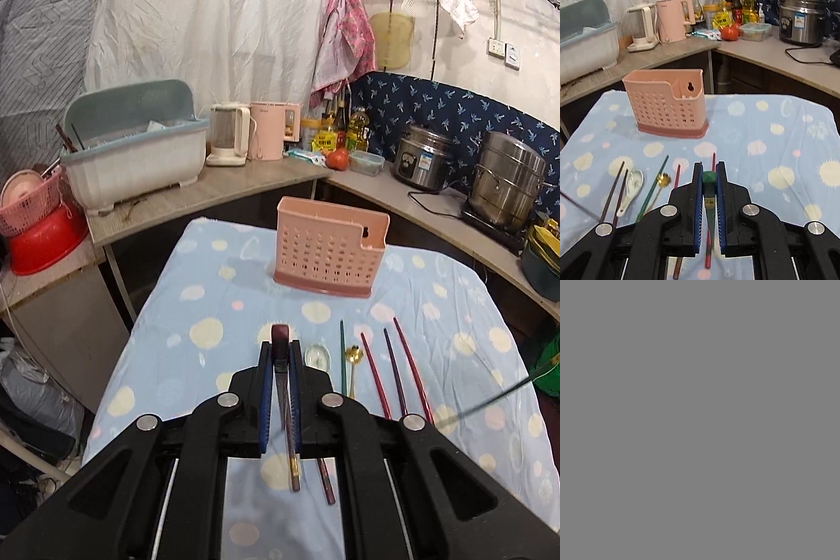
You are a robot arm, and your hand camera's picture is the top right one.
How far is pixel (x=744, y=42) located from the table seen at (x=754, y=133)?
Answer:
0.686 m
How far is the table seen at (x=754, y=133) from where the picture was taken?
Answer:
0.478 m
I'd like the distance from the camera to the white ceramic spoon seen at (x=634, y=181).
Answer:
0.409 m
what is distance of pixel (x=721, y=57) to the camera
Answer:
1.054 m
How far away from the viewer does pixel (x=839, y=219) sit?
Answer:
0.278 m
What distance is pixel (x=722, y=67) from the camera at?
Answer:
1.085 m
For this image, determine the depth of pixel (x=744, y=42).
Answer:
0.964 m
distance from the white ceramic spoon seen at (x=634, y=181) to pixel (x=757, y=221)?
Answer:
0.376 m
